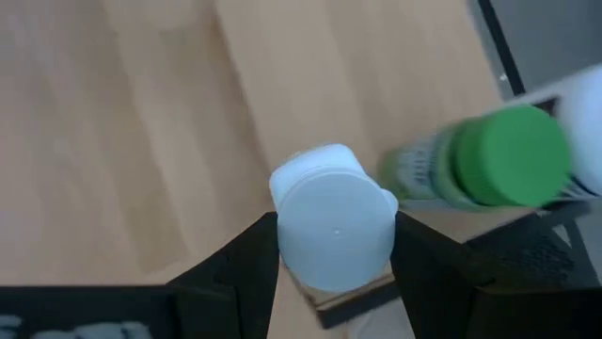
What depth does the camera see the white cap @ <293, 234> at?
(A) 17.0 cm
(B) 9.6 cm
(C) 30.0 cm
B
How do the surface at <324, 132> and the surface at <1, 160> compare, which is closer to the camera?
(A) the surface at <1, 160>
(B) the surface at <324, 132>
B
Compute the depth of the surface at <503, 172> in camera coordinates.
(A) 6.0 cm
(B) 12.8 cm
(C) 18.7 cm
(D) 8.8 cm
B
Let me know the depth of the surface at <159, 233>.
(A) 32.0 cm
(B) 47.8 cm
A
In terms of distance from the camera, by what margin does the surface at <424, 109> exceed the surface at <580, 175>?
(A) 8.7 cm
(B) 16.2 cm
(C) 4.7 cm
A
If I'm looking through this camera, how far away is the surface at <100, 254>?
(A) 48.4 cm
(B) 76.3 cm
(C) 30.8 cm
C
